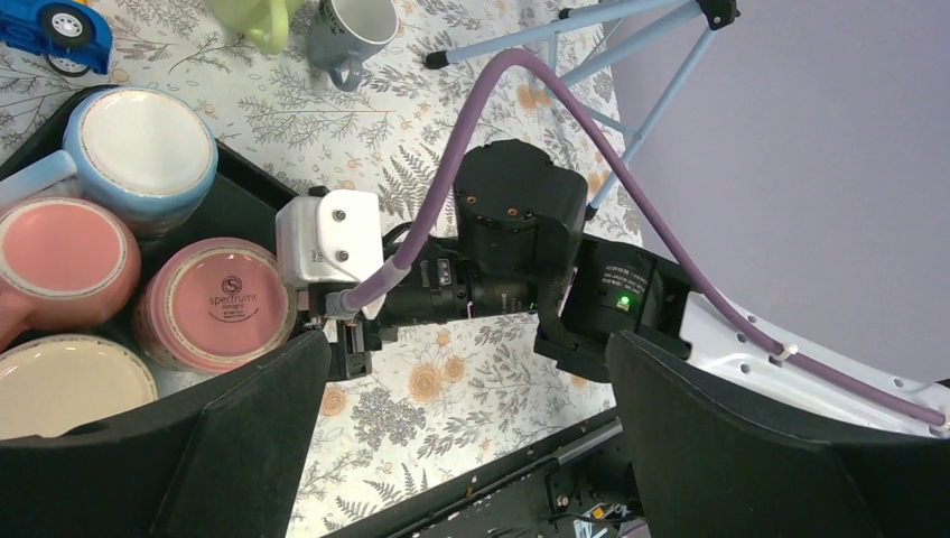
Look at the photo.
closer object to fingertips the pink mug located at (x=71, y=260) vs the blue toy car located at (x=54, y=28) = the pink mug
the black tray located at (x=235, y=213) depth = 0.419 m
lateral correction for the black tray located at (x=235, y=213) = left
